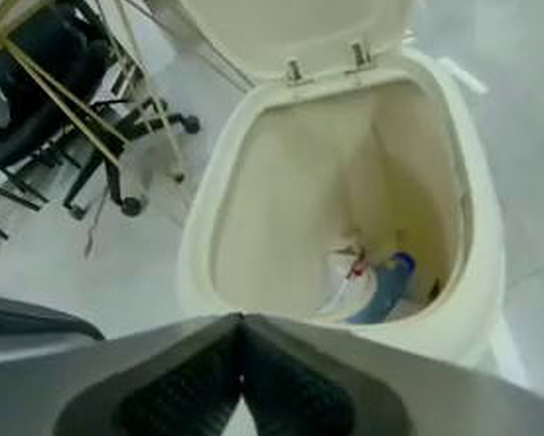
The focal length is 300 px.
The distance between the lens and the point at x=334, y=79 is 260 millimetres.
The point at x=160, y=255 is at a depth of 817 millimetres.
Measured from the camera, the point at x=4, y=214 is 1618 millimetres away.
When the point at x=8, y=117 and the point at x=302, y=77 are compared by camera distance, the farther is the point at x=8, y=117.
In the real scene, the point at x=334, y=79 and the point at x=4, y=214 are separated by 2338 millimetres, point to point.
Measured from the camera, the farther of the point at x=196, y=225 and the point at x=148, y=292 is the point at x=148, y=292.
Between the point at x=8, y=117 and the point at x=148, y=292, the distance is 920 millimetres.
